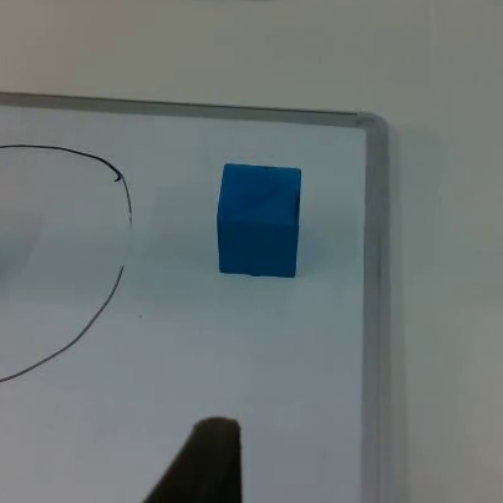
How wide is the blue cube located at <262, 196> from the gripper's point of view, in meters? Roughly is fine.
Best guess: 0.05m.
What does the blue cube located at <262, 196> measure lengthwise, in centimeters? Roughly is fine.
7cm.
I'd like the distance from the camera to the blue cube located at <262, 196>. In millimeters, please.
455mm.
